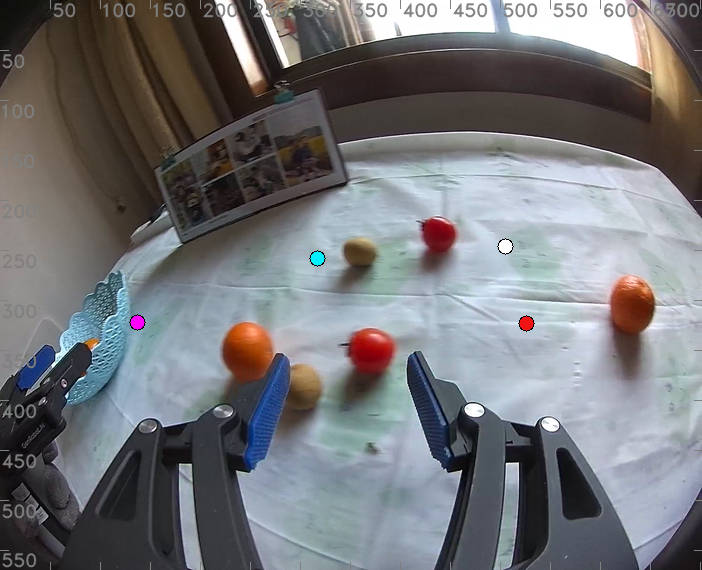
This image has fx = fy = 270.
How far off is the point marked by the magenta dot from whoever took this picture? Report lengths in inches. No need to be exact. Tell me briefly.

I'd estimate 11 inches.

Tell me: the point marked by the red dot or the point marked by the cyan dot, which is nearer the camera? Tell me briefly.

Pretty sure it's the point marked by the red dot.

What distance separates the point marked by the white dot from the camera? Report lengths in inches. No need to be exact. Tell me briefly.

Maybe 8 inches.

